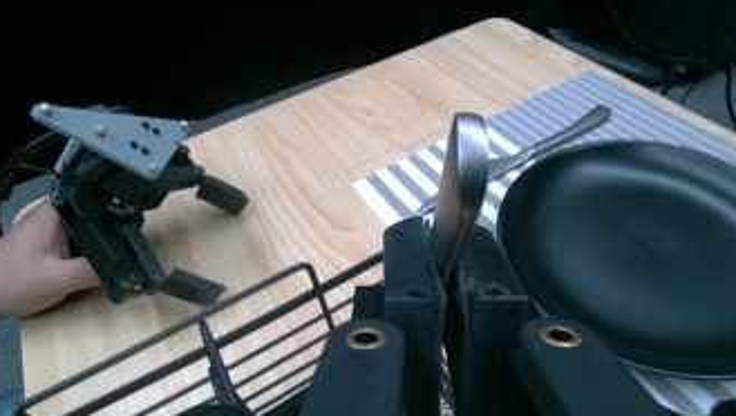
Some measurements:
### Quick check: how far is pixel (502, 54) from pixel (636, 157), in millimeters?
roughly 238 millimeters

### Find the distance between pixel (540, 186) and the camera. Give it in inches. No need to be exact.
roughly 15 inches

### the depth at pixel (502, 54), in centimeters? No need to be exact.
roughly 57 centimeters

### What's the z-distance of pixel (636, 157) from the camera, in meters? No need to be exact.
roughly 0.38 meters

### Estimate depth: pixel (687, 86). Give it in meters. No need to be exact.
roughly 1.54 meters

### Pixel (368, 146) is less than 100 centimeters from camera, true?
yes

